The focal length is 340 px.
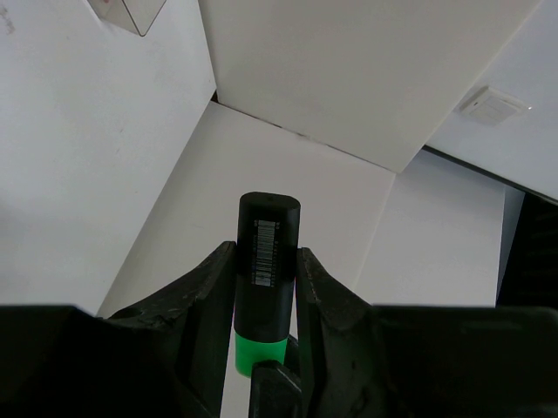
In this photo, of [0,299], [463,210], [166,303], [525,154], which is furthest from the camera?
[463,210]

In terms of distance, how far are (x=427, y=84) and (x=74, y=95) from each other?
0.58 metres

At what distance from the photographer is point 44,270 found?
0.54 m

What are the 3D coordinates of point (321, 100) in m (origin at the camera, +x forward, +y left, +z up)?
(0.793, -0.098, 0.259)

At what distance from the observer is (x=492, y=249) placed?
0.91m

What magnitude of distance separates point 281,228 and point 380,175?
864 millimetres

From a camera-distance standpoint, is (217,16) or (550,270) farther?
(550,270)

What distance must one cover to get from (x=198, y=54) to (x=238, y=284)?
0.73m

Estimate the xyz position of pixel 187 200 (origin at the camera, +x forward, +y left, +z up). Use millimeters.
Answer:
(919, 247, 31)

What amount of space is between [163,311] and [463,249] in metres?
0.98

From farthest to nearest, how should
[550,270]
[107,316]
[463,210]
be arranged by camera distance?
[550,270] > [463,210] > [107,316]

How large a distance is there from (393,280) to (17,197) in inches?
31.64

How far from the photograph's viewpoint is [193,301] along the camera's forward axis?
81 mm

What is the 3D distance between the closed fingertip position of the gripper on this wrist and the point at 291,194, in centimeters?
78.7

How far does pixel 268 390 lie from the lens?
17.4 cm

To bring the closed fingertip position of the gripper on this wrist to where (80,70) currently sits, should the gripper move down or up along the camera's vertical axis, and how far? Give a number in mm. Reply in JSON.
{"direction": "up", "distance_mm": 202}

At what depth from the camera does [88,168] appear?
0.54 metres

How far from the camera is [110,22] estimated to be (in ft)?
1.43

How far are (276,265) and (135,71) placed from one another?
53.7 cm

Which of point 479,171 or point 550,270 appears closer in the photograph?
point 479,171

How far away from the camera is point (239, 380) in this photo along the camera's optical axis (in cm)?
79.5

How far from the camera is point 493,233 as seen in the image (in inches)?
36.17

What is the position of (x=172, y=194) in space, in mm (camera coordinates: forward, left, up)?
(921, 287, 47)

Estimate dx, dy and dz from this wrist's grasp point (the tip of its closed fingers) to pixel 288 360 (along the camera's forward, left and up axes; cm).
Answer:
(4.7, -1.1, -6.9)

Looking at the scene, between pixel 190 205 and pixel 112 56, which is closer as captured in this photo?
pixel 112 56

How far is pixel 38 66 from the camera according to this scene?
1.247ft

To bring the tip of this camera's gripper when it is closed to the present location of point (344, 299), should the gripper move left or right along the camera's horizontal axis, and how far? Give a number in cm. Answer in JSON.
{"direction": "right", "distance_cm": 2.2}
